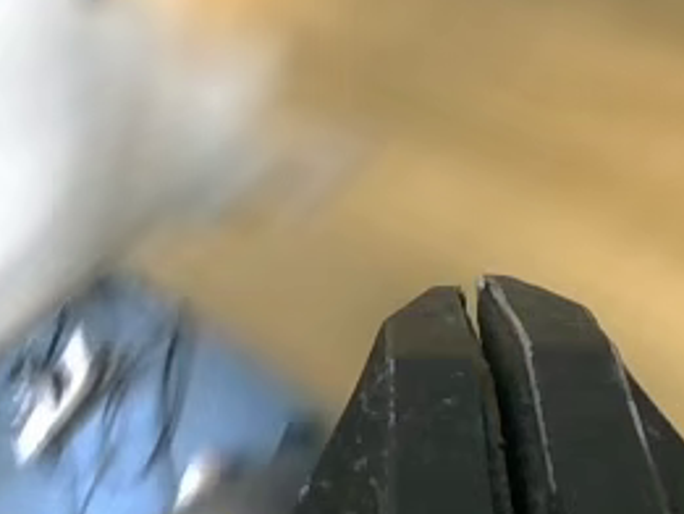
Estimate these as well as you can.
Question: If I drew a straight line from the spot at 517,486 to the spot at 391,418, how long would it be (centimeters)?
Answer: 1

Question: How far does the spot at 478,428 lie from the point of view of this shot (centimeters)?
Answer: 7

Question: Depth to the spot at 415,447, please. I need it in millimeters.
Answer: 69

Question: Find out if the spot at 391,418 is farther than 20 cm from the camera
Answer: no

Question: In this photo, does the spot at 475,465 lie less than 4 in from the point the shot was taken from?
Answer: yes

